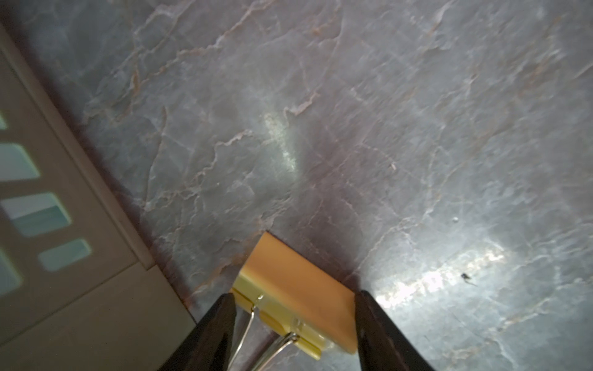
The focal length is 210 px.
How far is the surface at (490, 30) from where the picture was taken?
Answer:
The camera sees the surface at (490, 30) at a depth of 7.9cm.
How far is the surface at (122, 225) from where the picture was taken?
Answer:
The camera sees the surface at (122, 225) at a depth of 10.0cm.
How far is the surface at (68, 83) from where the picture was taken?
Answer:
The camera sees the surface at (68, 83) at a depth of 9.8cm.
How far is the surface at (439, 301) from where the picture was taken?
Answer:
The camera sees the surface at (439, 301) at a depth of 9.4cm.
How far is the surface at (58, 42) from where the picture was taken?
Answer:
The camera sees the surface at (58, 42) at a depth of 9.5cm.
How far is the surface at (497, 185) from where the picture was taken?
Answer:
The camera sees the surface at (497, 185) at a depth of 8.6cm.
Guess how far the surface at (245, 214) is from the lens.
Answer:
Judging by eye, the surface at (245, 214) is 9.8cm from the camera.
